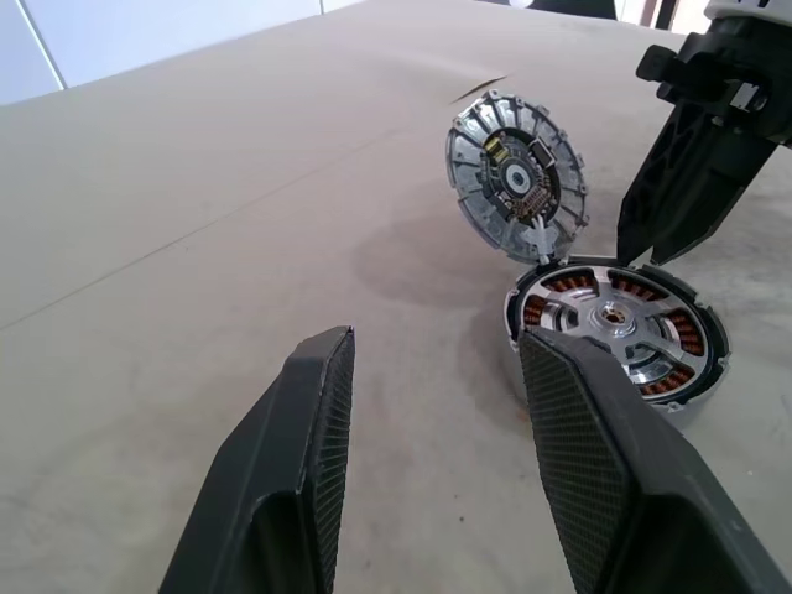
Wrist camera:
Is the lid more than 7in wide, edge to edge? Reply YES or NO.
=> NO
